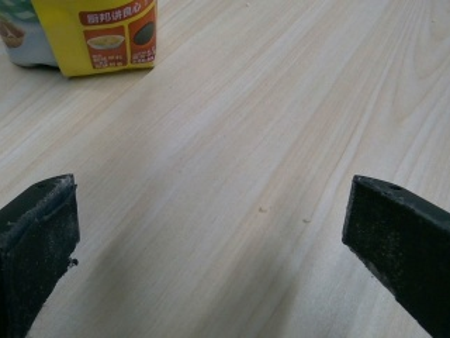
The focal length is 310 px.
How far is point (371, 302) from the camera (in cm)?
11.2
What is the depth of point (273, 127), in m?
0.150
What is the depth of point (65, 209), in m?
0.081
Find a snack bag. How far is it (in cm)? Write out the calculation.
Pixel: (100, 31)
Edge pixels: (47, 38), (155, 38)
Size in pixels = 155 − 47 = 108 px
Actual size ≈ 4.7 cm
Depth = focal length × actual size ÷ size in pixels = 310 × 4.7 ÷ 108 = 13.5 cm
